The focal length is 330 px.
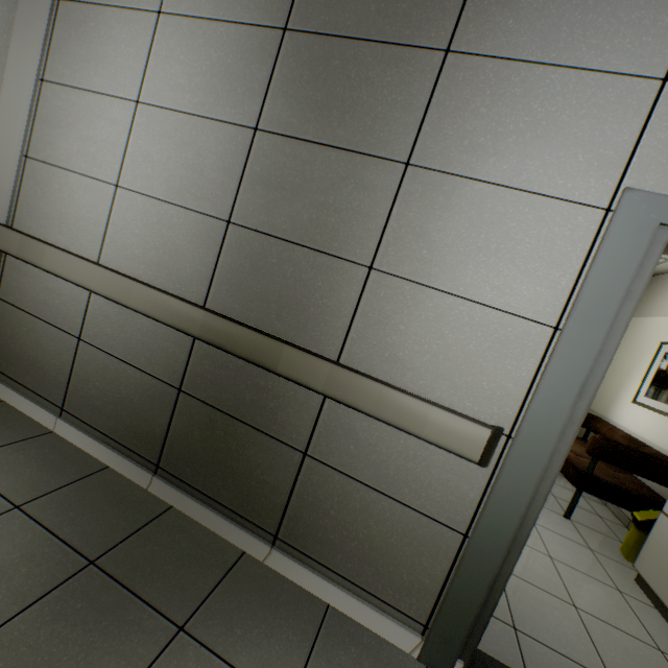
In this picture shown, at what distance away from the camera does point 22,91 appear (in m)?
2.16

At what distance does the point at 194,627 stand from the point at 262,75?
2.54 m

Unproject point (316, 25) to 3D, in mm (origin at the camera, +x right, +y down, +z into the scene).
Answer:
(-83, -1486, 1609)

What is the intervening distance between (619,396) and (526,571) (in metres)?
3.82

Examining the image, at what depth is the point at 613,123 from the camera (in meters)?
1.28

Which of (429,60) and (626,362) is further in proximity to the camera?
(626,362)

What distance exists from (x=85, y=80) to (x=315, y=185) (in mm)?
1696

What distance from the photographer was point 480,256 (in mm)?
1433

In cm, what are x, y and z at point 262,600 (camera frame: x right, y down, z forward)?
(-33, 125, 156)

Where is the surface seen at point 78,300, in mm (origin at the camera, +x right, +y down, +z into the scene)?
(-1612, -214, 2109)

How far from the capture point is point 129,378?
6.59ft

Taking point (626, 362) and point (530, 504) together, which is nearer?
point (530, 504)

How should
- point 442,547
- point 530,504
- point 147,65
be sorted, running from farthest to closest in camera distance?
1. point 147,65
2. point 442,547
3. point 530,504

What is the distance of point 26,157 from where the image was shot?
7.23ft

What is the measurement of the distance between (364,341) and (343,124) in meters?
1.04

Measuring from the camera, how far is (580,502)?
4.12 m

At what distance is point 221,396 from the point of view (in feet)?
5.99

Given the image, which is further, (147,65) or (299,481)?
(147,65)

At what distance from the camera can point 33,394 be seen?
2.25 meters

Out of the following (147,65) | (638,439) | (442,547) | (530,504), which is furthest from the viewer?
(638,439)

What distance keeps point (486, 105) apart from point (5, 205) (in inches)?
117

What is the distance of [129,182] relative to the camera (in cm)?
196

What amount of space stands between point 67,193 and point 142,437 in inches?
63.2
